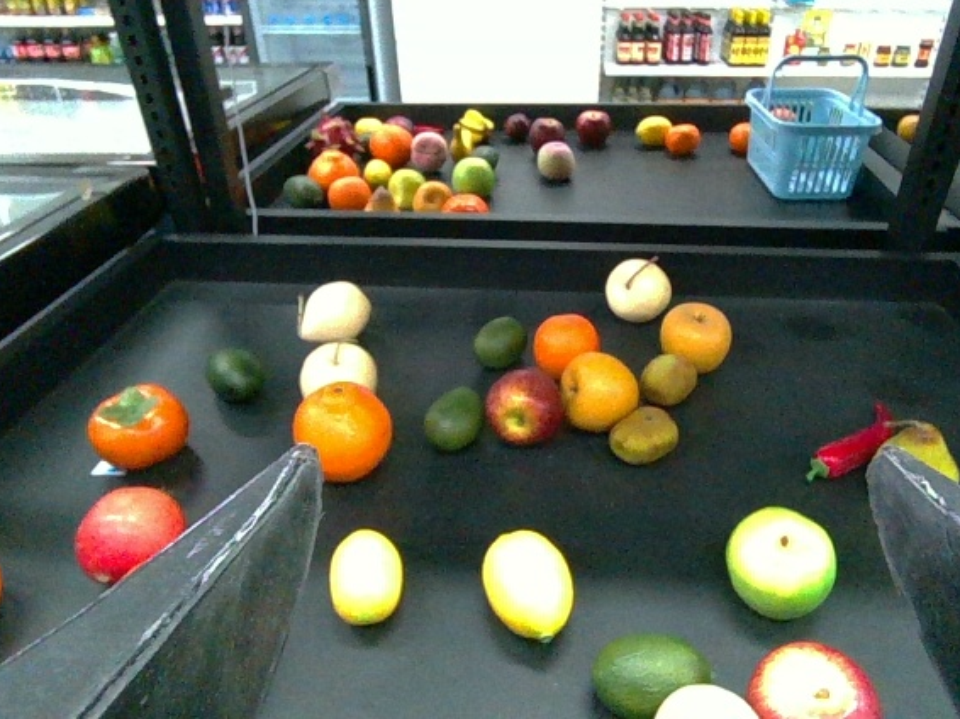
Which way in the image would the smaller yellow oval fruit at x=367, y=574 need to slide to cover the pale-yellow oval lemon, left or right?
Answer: right
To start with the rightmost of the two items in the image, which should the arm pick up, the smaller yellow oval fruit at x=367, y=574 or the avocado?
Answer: the avocado
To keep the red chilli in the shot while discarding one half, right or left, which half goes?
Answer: left
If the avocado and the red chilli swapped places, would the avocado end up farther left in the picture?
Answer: no
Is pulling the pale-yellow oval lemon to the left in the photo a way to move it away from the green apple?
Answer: yes
